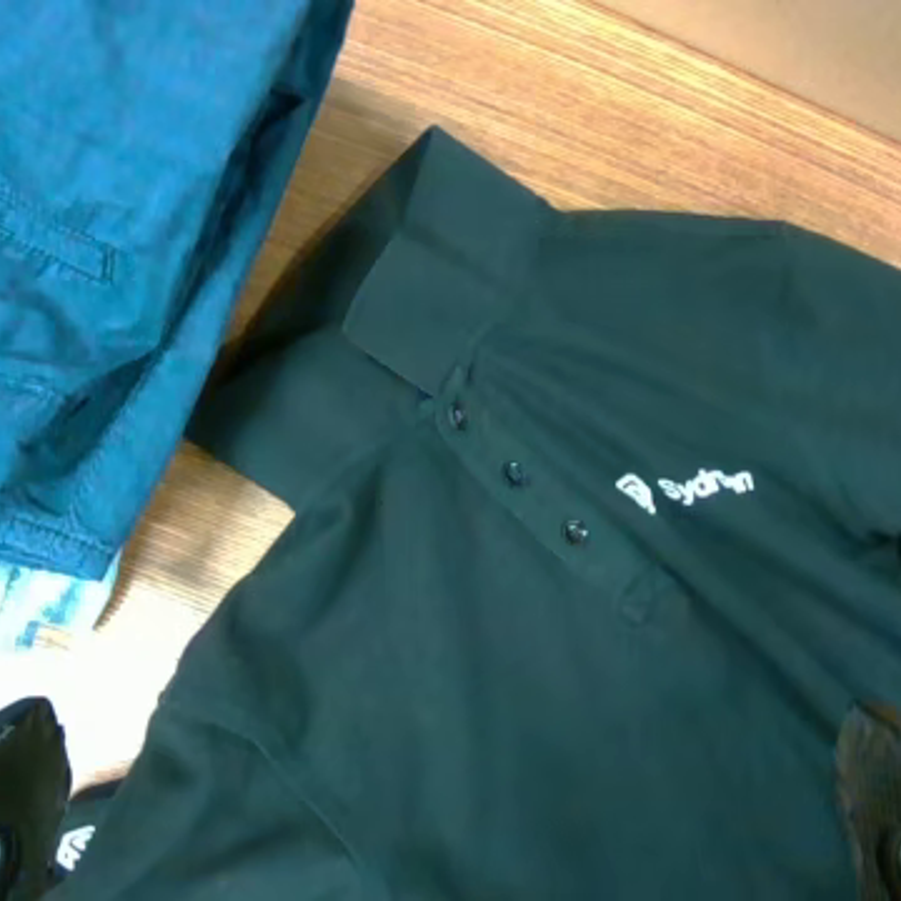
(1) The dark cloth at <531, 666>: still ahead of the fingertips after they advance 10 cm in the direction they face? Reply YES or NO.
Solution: YES
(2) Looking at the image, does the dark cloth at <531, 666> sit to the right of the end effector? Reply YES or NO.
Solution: YES
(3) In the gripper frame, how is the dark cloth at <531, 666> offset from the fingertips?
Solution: right by 3.5 cm / down by 17.9 cm / forward by 21.9 cm
